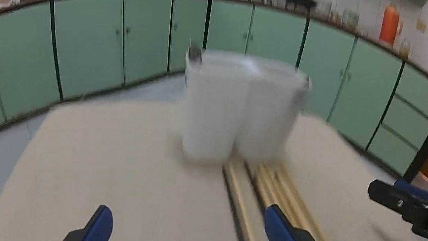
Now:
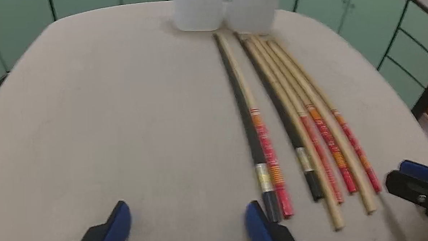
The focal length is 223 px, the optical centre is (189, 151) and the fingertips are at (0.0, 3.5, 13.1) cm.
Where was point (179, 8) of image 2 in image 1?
[190, 138]
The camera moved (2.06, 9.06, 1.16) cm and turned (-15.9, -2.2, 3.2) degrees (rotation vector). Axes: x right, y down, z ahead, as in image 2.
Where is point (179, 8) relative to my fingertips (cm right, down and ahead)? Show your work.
Same point in image 1: (190, 138)
Lens distortion: too large to triangulate
Estimated depth ~ 24.1 cm
Right of the camera ~ -1.3 cm
Down from the camera ~ -18.2 cm
Offset = (right, down, depth) - fingertips = (-1.3, -18.2, 24.1) - (0.0, 3.5, 13.1) = (-1.3, -21.7, 11.0) cm
Would closing now pinch that exact spot? no
